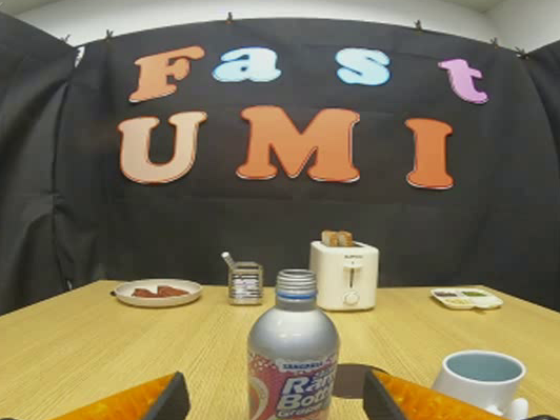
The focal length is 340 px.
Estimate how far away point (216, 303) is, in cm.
76.8
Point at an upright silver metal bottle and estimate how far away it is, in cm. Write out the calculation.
Location: (293, 373)
Opposite edges: (247, 361), (337, 361)
Span in pixels = 337 − 247 = 90 px
Actual span ≈ 6.1 cm
Distance = focal length × actual span ÷ span in pixels = 340 × 6.1 ÷ 90 = 23.0 cm
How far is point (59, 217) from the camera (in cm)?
98.3
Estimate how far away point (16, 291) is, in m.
0.88
